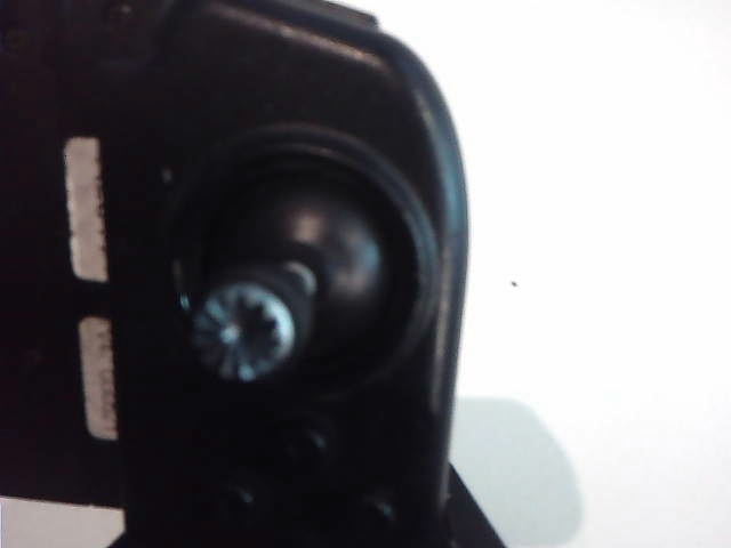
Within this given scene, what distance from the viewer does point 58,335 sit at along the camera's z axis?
8.0 centimetres

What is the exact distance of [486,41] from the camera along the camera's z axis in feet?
0.292

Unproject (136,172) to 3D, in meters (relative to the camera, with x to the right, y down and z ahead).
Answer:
(-0.031, -0.013, 0.068)

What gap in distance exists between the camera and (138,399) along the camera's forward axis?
0.240ft

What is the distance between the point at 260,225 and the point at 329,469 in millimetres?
35

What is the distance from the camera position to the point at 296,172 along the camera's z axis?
6.6 centimetres

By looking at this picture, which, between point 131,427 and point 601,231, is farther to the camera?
point 601,231

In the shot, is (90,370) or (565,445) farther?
(565,445)

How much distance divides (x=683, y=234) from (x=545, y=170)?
28 mm

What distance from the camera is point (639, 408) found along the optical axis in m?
0.108

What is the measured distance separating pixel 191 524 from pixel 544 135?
85mm

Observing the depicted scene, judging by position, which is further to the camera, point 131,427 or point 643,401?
point 643,401

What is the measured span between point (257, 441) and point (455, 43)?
7.2cm

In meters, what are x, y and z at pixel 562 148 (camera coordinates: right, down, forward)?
(0.034, -0.022, 0.093)

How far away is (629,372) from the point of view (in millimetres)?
106

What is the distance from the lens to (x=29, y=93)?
70 millimetres

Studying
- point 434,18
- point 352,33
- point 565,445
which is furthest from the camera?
point 565,445

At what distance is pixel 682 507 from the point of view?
0.115 m

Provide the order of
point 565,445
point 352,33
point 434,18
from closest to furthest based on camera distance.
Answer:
1. point 352,33
2. point 434,18
3. point 565,445

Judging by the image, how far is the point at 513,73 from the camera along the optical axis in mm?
90

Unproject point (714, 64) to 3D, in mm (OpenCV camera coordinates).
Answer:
(57, -35, 87)

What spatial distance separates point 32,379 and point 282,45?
65 millimetres

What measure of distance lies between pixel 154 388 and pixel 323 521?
0.099 ft
